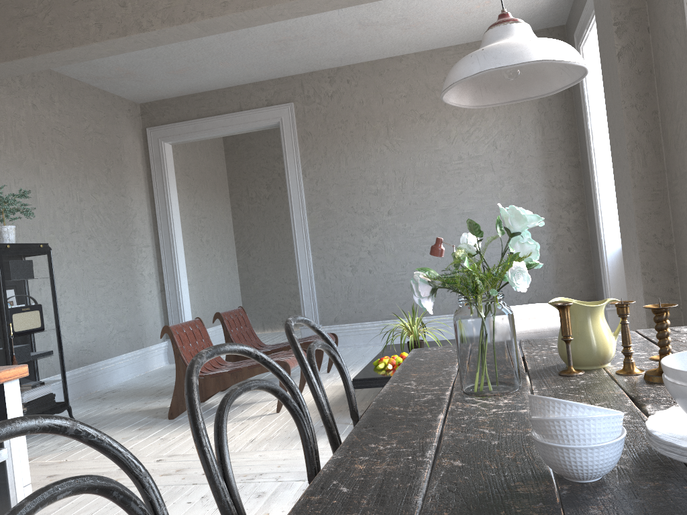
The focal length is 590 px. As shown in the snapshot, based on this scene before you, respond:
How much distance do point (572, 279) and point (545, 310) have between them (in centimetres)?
198

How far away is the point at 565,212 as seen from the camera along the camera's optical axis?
6482 mm

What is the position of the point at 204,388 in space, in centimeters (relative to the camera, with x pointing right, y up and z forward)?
(-123, -98, 443)

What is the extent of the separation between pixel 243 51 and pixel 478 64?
206 inches

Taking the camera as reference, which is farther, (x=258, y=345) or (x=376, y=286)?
(x=376, y=286)

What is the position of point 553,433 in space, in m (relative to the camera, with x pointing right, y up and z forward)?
(0.24, -0.23, 0.77)

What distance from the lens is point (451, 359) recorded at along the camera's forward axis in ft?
5.76

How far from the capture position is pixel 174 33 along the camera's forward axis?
13.7 feet

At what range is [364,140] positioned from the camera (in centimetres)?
692

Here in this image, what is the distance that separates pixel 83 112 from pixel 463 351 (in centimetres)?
635

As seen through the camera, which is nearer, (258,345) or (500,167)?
(258,345)

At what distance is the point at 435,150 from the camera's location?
266 inches

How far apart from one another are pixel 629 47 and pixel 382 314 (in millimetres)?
4166

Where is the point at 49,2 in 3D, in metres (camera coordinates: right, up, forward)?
(-2.29, 1.83, 4.26)

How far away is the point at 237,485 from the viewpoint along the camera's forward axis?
295cm

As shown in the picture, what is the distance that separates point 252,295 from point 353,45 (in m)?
4.80

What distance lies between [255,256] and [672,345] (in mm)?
8568

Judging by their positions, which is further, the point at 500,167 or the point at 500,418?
the point at 500,167

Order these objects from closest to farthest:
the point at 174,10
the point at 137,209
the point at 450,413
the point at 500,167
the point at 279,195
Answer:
1. the point at 450,413
2. the point at 174,10
3. the point at 500,167
4. the point at 137,209
5. the point at 279,195

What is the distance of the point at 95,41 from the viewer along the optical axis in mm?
4194

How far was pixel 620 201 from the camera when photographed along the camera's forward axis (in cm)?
382

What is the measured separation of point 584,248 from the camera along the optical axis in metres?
6.45

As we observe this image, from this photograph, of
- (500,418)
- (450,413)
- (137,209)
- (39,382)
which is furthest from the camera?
(137,209)
